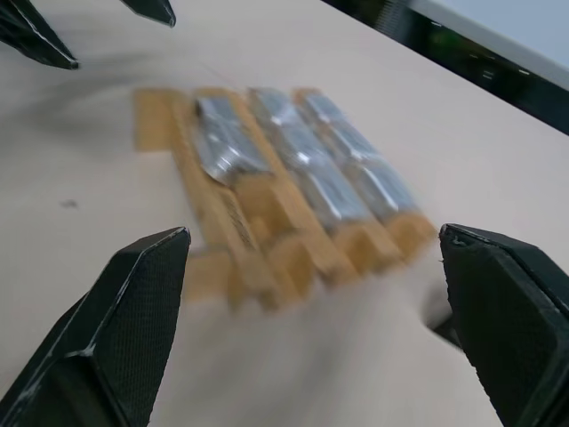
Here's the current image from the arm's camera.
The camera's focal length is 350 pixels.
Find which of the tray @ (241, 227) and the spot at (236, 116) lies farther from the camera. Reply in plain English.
Probably the spot at (236, 116).
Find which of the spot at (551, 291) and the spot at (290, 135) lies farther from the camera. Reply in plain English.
Probably the spot at (290, 135).
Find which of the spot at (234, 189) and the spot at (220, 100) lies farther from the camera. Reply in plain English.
Probably the spot at (220, 100).
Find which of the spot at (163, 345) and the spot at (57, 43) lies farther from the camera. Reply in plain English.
Probably the spot at (57, 43).
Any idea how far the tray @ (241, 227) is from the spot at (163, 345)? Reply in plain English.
Best guess: 128 millimeters.
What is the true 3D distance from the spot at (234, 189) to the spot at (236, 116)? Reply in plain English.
About 71 millimeters, straight-line.
